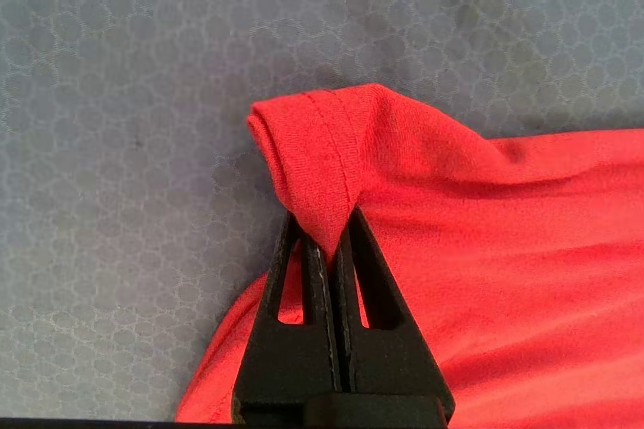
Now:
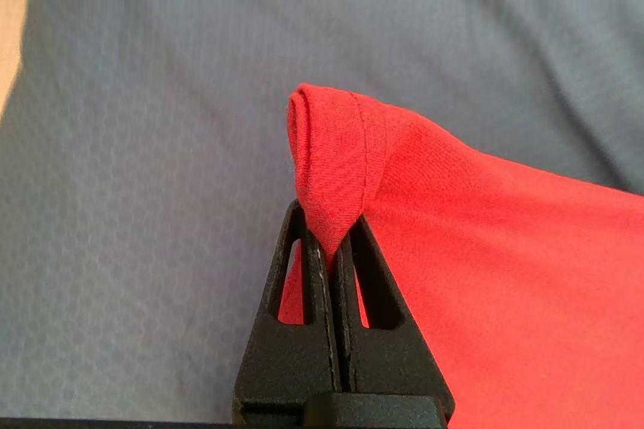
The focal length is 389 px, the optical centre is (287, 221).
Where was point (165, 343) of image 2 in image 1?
[69, 70]
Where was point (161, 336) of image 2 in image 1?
[58, 54]
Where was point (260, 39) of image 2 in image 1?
out of view
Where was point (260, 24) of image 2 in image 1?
out of view
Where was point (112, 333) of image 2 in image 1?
out of view
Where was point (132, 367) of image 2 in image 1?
[18, 112]
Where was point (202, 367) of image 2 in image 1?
[141, 117]
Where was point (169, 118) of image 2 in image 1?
out of view
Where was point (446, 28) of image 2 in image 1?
out of view
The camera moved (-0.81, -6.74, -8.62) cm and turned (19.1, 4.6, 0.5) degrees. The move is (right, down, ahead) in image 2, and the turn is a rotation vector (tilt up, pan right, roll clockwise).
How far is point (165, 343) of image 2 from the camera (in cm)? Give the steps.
In image 1: (69, 70)
Lens distortion: small
With the camera's turn undone = (69, 70) rotated by (-19.1, -4.6, -0.5) degrees = (42, 205)
Shift in y = 205 - 343 = -138 px
Pixels from centre = 205 - 221 = -16 px
Depth = (focal length * move down - pixels from centre * move ahead) / shift = (389 * (-6.74) - (-16) * (-8.62)) / (-138) = (-2621.86 - 137.92) / (-138) = -2759.78 / (-138) = 20.0 cm
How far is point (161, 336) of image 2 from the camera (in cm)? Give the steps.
In image 1: (58, 54)
Lens distortion: small
With the camera's turn undone = (58, 54) rotated by (-19.1, -4.6, -0.5) degrees = (34, 190)
Shift in y = 190 - 336 = -146 px
Pixels from centre = 190 - 221 = -31 px
Depth = (focal length * move down - pixels from centre * move ahead) / shift = (389 * (-6.74) - (-31) * (-8.62)) / (-146) = (-2621.86 - 267.22) / (-146) = -2889.08 / (-146) = 19.8 cm
